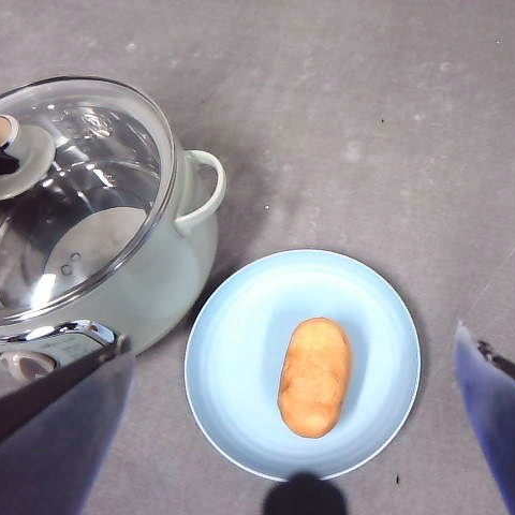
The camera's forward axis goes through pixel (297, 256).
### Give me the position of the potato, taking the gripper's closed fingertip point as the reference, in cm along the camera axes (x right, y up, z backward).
(1.4, -6.4, -23.3)

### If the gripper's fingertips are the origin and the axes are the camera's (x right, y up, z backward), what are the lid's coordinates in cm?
(-26.9, 3.0, -35.5)

